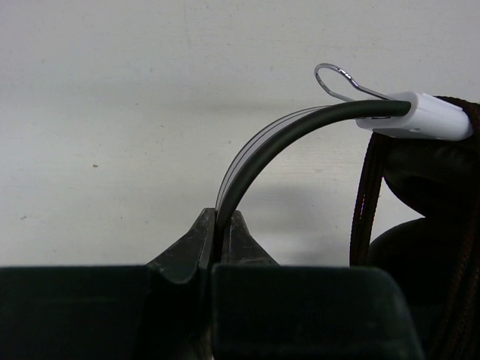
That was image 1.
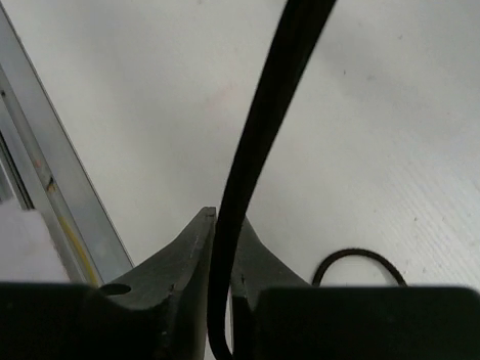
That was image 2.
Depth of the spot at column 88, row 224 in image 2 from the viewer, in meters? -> 0.252
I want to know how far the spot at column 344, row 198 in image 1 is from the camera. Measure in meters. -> 0.400
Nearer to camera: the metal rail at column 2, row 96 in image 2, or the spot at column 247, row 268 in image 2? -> spot at column 247, row 268 in image 2
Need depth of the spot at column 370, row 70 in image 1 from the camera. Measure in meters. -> 0.413
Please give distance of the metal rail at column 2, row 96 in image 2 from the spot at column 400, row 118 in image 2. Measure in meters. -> 0.287
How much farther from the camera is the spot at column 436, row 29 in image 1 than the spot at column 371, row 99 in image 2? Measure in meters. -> 0.139
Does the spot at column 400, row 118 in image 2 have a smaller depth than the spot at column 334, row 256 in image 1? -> yes
